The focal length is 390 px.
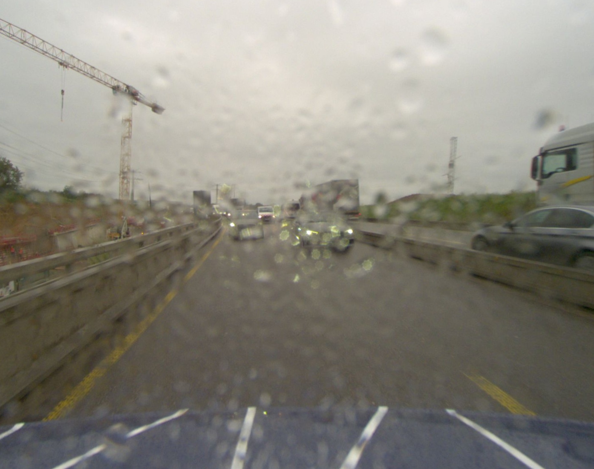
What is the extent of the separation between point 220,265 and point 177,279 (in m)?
2.15

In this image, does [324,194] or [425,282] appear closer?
[425,282]

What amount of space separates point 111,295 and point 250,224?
45.7 feet

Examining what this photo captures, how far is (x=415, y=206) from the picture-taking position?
47854 millimetres

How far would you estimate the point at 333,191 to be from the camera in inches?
1447

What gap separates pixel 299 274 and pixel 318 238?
4.32 metres

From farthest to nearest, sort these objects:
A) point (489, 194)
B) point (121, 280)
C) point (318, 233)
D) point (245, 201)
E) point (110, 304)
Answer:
point (245, 201), point (489, 194), point (318, 233), point (121, 280), point (110, 304)

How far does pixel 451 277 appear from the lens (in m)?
9.16

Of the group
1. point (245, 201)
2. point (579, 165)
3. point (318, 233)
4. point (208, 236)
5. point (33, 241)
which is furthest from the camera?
point (33, 241)

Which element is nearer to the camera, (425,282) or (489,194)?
(425,282)

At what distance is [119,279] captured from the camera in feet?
17.7

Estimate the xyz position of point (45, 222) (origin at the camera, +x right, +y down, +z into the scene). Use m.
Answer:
(-51.53, -2.19, 73.23)

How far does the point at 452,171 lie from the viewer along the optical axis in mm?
61531

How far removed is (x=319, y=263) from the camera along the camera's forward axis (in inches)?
450

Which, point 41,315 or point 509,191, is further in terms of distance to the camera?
point 509,191

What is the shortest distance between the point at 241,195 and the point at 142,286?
50.5 metres

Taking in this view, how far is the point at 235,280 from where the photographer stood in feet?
29.4

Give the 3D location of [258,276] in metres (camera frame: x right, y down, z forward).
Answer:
(-1.02, 1.02, 9.50)

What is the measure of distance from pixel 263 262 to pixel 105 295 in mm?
6902

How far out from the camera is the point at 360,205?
3539 centimetres

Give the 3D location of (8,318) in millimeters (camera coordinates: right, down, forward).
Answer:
(-2474, 725, 3076)

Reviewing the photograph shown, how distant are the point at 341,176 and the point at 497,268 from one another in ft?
91.0

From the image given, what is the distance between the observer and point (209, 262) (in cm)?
1198
